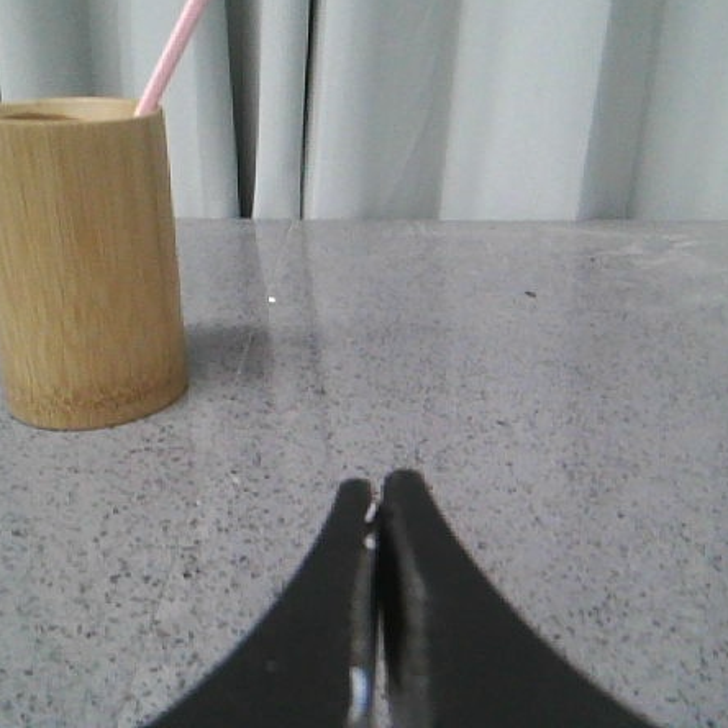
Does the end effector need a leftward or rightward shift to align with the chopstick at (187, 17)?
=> Left
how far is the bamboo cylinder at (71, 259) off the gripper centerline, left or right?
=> 12.2 cm to the left
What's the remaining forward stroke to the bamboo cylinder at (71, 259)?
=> ~20.1 cm
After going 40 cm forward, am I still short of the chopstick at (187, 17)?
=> Nope
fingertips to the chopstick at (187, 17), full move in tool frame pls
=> 8.2 cm to the left, 6.9 cm up, 25.5 cm forward
